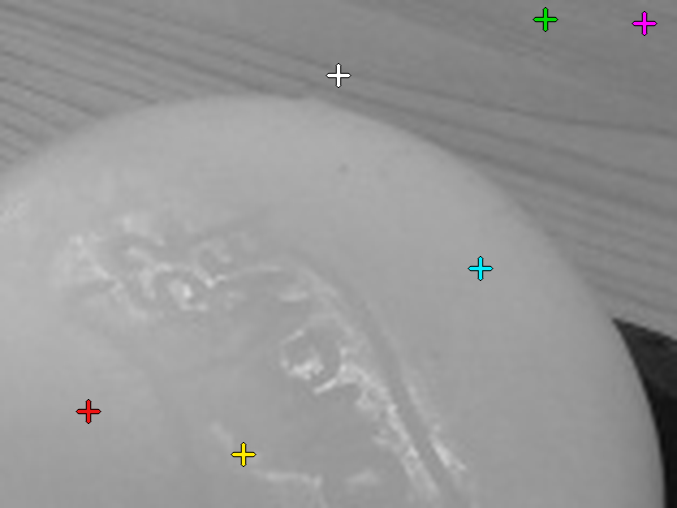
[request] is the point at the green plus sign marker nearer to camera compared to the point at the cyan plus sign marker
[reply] no
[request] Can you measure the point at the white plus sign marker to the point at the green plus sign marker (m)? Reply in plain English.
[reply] In the real scene, the point at the white plus sign marker and the point at the green plus sign marker are separated by 0.047 m, point to point.
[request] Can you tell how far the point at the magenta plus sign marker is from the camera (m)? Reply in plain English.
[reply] The estimated depth of the point at the magenta plus sign marker from the camera is 0.215 m.
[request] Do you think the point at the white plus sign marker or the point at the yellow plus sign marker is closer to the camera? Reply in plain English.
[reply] Between the point at the white plus sign marker and the point at the yellow plus sign marker, the lens is nearest to the point at the yellow plus sign marker.
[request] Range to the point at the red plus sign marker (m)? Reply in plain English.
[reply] Relative to the camera, the point at the red plus sign marker sits at a depth of 0.067 m.
